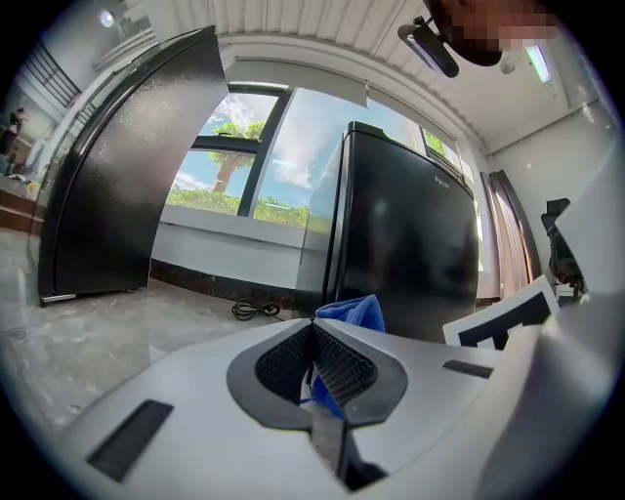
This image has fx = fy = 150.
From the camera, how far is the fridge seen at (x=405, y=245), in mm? 204 mm
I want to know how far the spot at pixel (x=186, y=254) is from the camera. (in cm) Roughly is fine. 59 cm
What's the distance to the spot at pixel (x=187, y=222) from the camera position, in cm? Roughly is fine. 58 cm
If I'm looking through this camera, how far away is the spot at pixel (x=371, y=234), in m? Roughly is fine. 0.20 m
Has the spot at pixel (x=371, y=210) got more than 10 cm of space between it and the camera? yes
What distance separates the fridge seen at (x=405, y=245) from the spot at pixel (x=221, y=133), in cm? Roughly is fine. 157 cm
